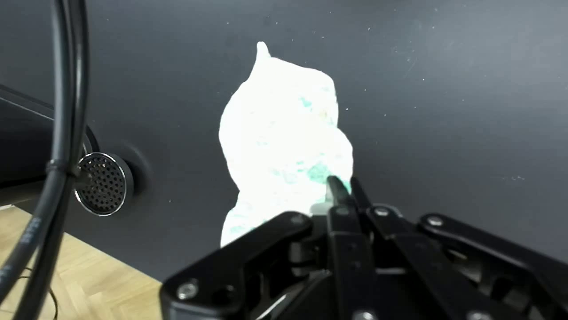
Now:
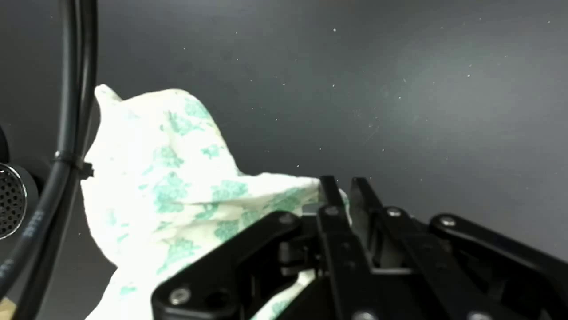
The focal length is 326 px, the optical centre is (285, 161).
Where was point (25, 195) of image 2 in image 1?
[123, 176]
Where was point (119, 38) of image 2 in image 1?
[168, 25]
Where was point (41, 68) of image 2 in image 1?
[107, 67]
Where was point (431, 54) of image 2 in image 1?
out of view
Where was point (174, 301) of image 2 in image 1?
on the gripper
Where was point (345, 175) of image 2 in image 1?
[392, 109]
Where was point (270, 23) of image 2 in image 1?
out of view
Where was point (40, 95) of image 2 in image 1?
[112, 91]
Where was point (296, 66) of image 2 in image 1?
[331, 17]
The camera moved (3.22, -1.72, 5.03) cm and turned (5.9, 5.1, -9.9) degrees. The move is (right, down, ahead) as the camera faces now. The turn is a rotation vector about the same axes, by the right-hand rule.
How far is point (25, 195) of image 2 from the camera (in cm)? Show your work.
Same point in image 1: (123, 176)
Lens distortion: small
With the camera's turn undone = (123, 176) rotated by (-5.9, -5.1, 9.9) degrees = (81, 179)
Disparity in x = 81 - 25 = 56 px
Pixels from centre = 81 - 285 = -204 px
Depth = (focal length × move right - pixels from centre × move ahead) / disparity = (326 × 3.22 - (-204) × 5.03) / 56 = (1049.72 - (-1026.12)) / 56 = 2075.84 / 56 = 37.1 cm
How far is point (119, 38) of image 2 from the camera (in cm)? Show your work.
Same point in image 1: (168, 25)
Lens distortion: small
With the camera's turn undone = (168, 25) rotated by (-5.9, -5.1, 9.9) degrees = (162, 39)
Disparity in x = 162 - 119 = 43 px
Pixels from centre = 162 - 285 = -123 px
Depth = (focal length × move right - pixels from centre × move ahead) / disparity = (326 × 3.22 - (-123) × 5.03) / 43 = (1049.72 - (-618.69)) / 43 = 1668.41 / 43 = 38.8 cm
